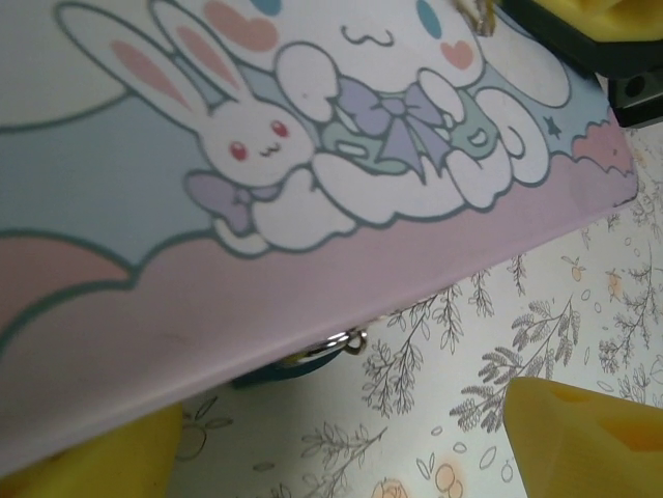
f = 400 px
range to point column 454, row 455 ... 14 centimeters
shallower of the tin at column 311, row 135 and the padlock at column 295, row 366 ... The tin
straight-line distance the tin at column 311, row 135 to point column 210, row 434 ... 8 centimeters
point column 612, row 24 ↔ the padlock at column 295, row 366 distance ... 11 centimeters
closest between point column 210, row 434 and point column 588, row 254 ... Point column 210, row 434
